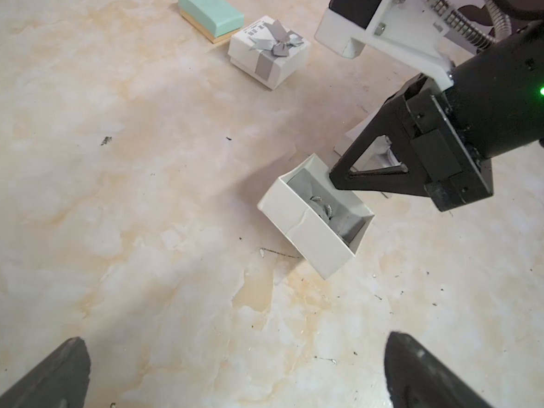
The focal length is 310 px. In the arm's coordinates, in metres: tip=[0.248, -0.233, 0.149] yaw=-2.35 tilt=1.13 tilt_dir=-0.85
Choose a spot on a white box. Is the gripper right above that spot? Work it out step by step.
White box: pixel (327, 239)
Going straight down, the gripper lands at: (202, 396)
Offset right in the image ≈ 0.077 m
Offset up in the image ≈ 0.083 m
Image right, in the arm's axes = (cos(yaw), sin(yaw)) = (cos(-2.35), sin(-2.35)) = (-0.703, -0.711)
Image up, in the arm's axes = (-sin(yaw), cos(yaw)) = (0.711, -0.703)
Move = offset right × image right + offset up × image up = 0.077 × (-0.703, -0.711) + 0.083 × (0.711, -0.703) = (0.005, -0.113) m
Target = tip + move = (0.248, -0.233) + (0.005, -0.113) = (0.253, -0.346) m
Distance to move = √(0.005² + (-0.113)²) = 0.113 m
Lined up (within 0.02 m)? 0.113 ≥ 0.02, so no
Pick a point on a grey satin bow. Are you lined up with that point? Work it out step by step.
Grey satin bow: pixel (287, 40)
Going straight down, the gripper lands at: (202, 396)
Offset right in the image ≈ 0.078 m
Offset up in the image ≈ 0.342 m
Image right, in the arm's axes = (cos(yaw), sin(yaw)) = (cos(-2.35), sin(-2.35)) = (-0.703, -0.711)
Image up, in the arm's axes = (-sin(yaw), cos(yaw)) = (0.711, -0.703)
Move = offset right × image right + offset up × image up = 0.078 × (-0.703, -0.711) + 0.342 × (0.711, -0.703) = (0.188, -0.296) m
Target = tip + move = (0.248, -0.233) + (0.188, -0.296) = (0.436, -0.529) m
Distance to move = √(0.188² + (-0.296)²) = 0.351 m
Lined up (within 0.02 m)? 0.351 ≥ 0.02, so no
